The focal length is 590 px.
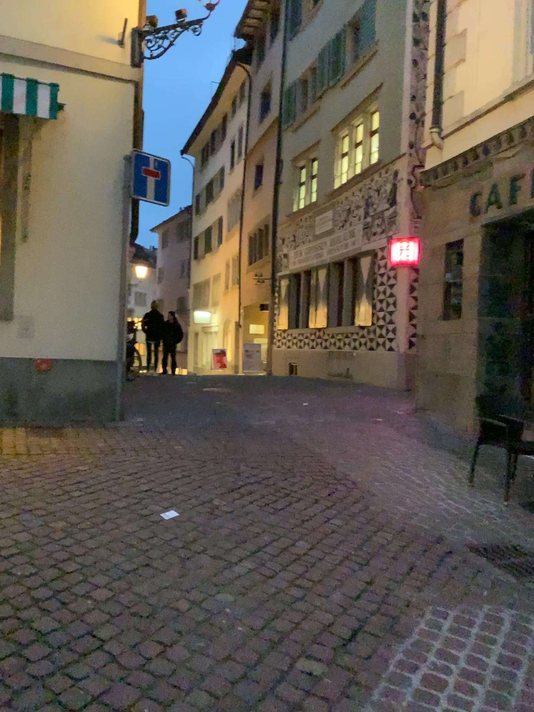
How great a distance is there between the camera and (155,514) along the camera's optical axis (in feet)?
12.3

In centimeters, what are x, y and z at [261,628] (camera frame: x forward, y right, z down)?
(257, -2, 122)

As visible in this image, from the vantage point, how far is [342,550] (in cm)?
349

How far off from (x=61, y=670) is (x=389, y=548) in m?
2.10

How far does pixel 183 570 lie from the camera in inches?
119

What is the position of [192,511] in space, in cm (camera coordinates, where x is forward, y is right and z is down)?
(388, -49, 107)

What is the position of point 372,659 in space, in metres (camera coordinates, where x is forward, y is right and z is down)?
(2.41, 0.44, 1.27)

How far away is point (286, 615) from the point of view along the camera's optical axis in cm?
270

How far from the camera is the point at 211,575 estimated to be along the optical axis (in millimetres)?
2996

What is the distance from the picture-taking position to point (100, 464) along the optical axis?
4.72 m

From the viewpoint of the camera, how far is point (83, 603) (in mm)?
2602

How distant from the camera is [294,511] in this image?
408 cm

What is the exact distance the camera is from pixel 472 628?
2717 mm

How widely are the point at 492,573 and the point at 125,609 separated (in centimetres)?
209
